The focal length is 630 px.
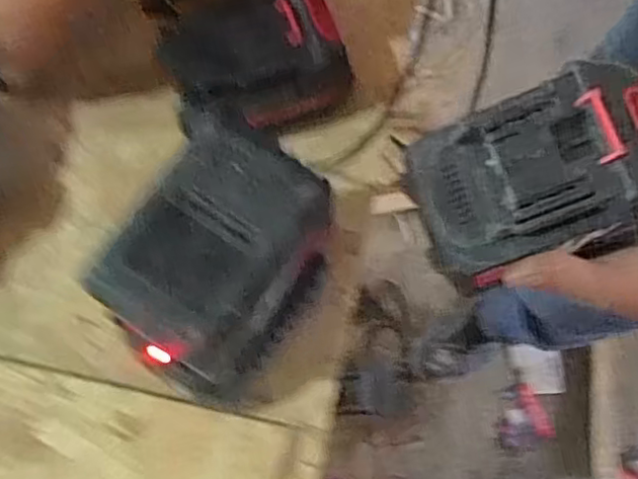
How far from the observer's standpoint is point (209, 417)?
38.9cm

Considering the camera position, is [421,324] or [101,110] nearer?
[101,110]

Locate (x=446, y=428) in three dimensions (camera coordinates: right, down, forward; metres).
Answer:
(0.244, 0.364, 1.179)

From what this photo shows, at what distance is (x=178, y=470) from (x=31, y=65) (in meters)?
0.279

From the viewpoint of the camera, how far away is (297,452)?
38.6 cm

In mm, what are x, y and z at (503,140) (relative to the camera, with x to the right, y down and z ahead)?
(83, -44, 288)

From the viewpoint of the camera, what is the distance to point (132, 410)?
1.273 ft

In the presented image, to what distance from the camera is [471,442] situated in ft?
3.882

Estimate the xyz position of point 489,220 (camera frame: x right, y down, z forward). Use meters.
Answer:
(0.078, -0.008, 0.292)

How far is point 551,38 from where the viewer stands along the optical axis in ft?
4.880

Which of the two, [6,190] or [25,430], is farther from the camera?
[6,190]

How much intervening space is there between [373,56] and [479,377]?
872 millimetres

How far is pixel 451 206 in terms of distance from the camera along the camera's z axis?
30.2cm

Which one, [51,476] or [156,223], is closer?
[156,223]

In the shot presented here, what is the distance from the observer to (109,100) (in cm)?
46.9

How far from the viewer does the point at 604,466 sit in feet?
3.900

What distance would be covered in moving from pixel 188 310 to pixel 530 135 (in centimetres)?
16.9

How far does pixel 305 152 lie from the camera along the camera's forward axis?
0.452m

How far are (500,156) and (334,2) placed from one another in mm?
263

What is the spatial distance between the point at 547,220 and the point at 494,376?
3.304 feet

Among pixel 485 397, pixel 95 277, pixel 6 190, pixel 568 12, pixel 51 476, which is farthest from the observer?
pixel 568 12

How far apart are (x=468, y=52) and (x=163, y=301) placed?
128.9 centimetres

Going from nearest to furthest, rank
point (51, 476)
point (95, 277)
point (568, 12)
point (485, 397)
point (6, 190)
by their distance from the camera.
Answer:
1. point (95, 277)
2. point (51, 476)
3. point (6, 190)
4. point (485, 397)
5. point (568, 12)
